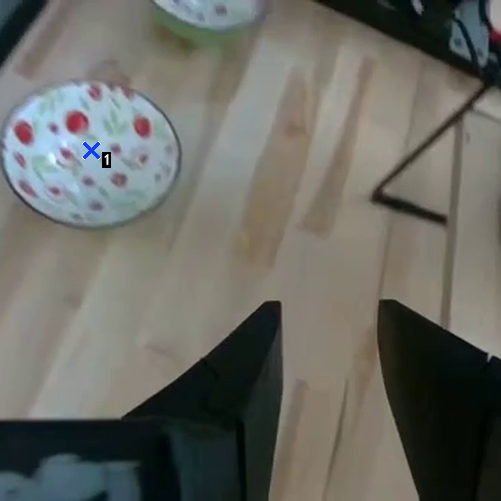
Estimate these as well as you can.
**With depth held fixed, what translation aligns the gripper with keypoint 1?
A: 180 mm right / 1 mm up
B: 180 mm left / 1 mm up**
B: 180 mm left / 1 mm up

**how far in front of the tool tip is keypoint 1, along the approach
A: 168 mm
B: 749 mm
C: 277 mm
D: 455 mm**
C: 277 mm

